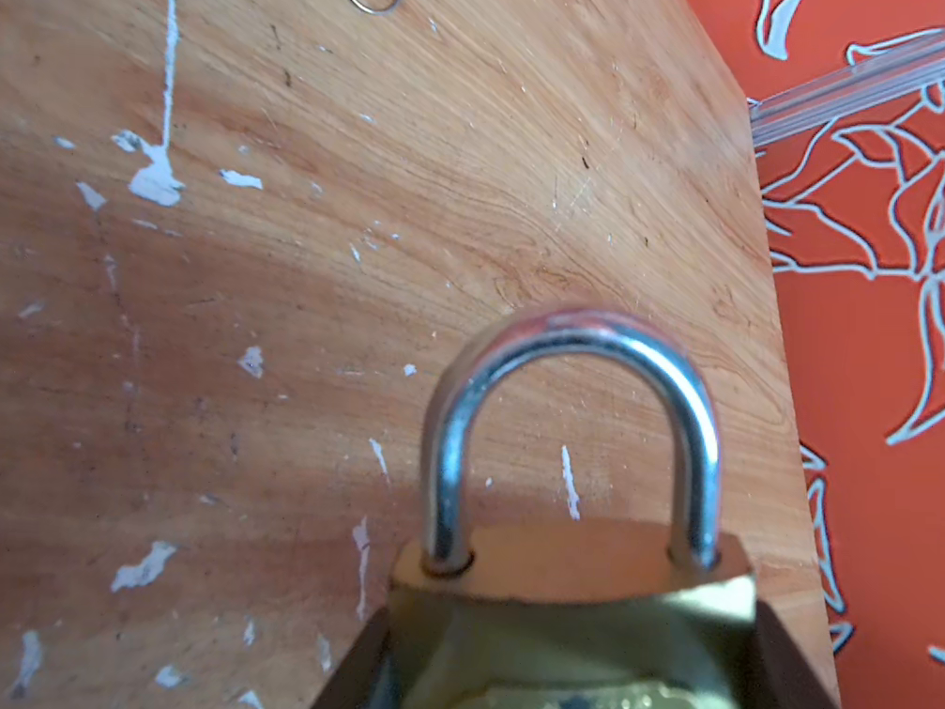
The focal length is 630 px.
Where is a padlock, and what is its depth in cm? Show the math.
Location: (571, 634)
Edges: (390, 586), (754, 586)
Apparent size = 754 - 390 = 364 px
Real size ≈ 4.6 cm
Distance = focal length · real size / apparent size = 630 · 4.6 / 364 = 8.0 cm
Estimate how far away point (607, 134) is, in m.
0.362
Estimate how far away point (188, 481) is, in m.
0.134
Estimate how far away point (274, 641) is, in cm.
14.2
